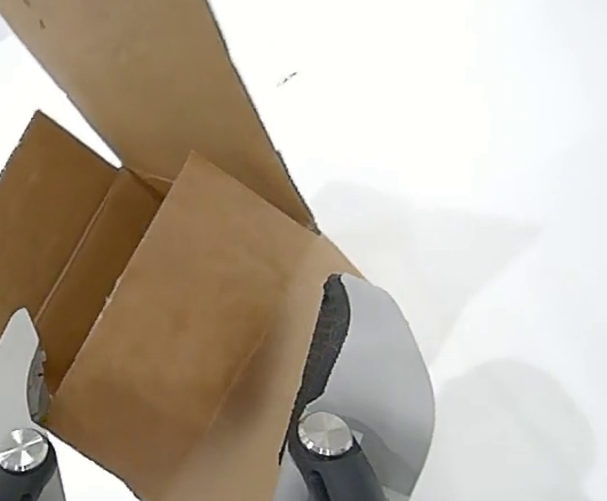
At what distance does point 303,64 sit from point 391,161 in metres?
0.08

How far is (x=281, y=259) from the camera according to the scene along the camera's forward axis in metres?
0.14

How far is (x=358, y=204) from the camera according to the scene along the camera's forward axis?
0.23 m

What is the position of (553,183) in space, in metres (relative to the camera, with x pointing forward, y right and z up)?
(0.198, 0.079, 0.021)

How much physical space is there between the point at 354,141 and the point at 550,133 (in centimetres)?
7.3

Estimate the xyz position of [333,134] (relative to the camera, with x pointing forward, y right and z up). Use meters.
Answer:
(0.247, 0.009, 0.049)

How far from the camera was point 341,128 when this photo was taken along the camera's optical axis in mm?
247

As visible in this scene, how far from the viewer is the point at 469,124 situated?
0.22m

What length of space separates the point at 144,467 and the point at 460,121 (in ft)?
0.56

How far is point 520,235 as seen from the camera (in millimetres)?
195

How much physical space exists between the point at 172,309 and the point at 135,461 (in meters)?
0.04

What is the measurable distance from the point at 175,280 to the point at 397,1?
0.632 ft

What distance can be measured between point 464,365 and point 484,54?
12.1 centimetres

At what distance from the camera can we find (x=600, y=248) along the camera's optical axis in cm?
18.3

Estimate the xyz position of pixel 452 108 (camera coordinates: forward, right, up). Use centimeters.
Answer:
(22.6, 5.3, 5.3)

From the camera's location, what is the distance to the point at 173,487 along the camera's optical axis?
12.4 centimetres

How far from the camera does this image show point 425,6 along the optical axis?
25.2 centimetres

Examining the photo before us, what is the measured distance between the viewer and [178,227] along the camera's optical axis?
124 millimetres
